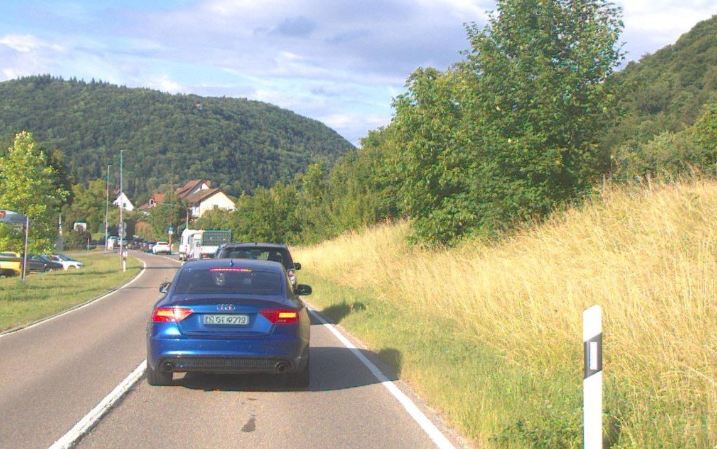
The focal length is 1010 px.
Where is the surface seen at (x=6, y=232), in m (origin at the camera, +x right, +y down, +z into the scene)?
(-20.15, 0.45, 57.54)

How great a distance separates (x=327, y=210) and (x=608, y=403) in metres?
55.4

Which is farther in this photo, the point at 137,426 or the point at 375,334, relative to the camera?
the point at 375,334

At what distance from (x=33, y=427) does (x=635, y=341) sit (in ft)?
17.7

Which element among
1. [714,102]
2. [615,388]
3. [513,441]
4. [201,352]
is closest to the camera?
[513,441]

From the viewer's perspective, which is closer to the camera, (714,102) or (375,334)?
(375,334)

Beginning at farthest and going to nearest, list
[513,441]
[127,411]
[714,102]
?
[714,102]
[127,411]
[513,441]

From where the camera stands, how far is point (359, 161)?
66779 mm

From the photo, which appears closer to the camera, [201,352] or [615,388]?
[615,388]

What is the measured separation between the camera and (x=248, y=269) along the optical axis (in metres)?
11.3

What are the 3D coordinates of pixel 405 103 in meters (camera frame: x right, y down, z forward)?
(1.67, -4.10, 36.30)

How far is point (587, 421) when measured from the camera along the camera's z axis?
762 cm

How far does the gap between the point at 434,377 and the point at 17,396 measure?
176 inches

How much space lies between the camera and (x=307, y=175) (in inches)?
2986

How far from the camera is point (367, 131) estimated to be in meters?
71.0

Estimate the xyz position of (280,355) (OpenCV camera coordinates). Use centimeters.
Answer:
(-81, 129, 1040)

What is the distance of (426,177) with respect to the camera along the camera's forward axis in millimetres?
34934

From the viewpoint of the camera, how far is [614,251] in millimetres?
16243

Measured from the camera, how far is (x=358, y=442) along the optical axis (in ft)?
26.7

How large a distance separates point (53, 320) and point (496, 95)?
13.1 metres

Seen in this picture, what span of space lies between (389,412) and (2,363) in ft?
19.8

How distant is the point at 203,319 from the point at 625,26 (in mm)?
20701

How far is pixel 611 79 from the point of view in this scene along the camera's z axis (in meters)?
27.9
